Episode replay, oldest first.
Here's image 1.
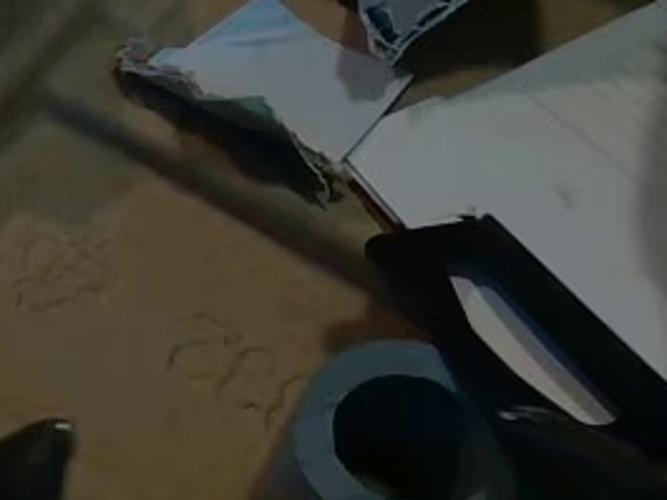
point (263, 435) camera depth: 5.7in
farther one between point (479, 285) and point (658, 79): point (658, 79)
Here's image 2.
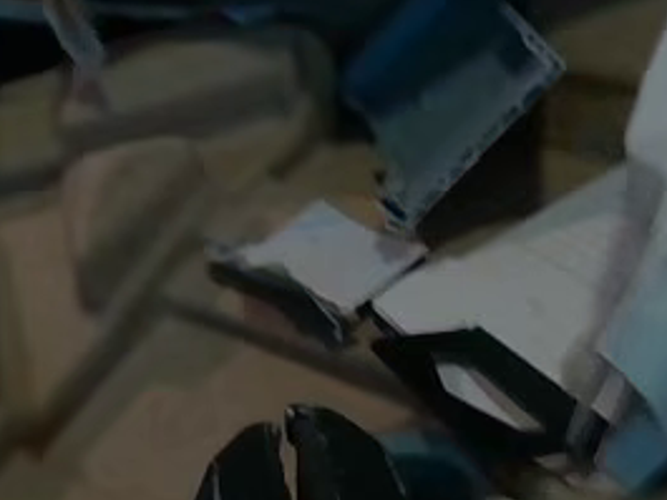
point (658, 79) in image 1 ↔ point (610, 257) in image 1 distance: 1.8in
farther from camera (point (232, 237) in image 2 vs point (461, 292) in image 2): point (232, 237) in image 2
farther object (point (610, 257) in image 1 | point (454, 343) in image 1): point (610, 257) in image 1
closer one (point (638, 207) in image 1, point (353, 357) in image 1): point (353, 357) in image 1
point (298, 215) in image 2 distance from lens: 9.7in
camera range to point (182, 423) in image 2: 8.2in
